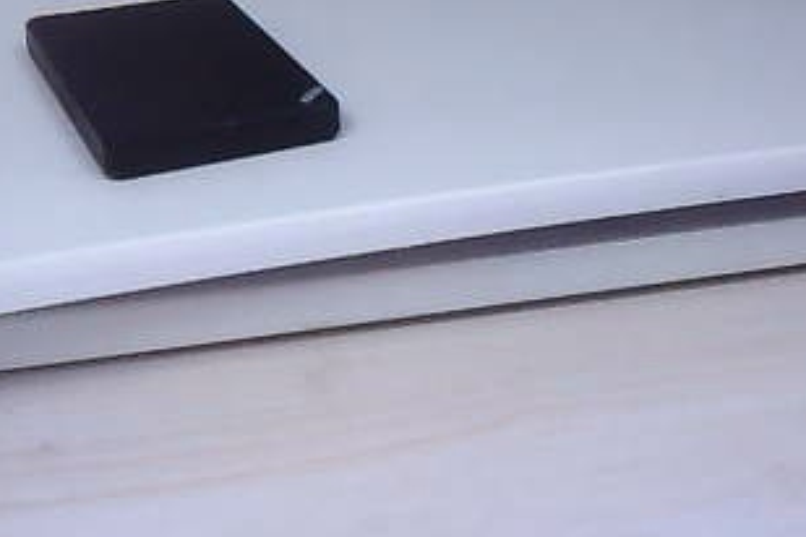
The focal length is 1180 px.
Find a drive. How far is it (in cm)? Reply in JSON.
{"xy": [181, 84], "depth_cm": 39.9}
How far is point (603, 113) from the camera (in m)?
0.412
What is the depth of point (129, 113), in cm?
38.2
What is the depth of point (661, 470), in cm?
35.0
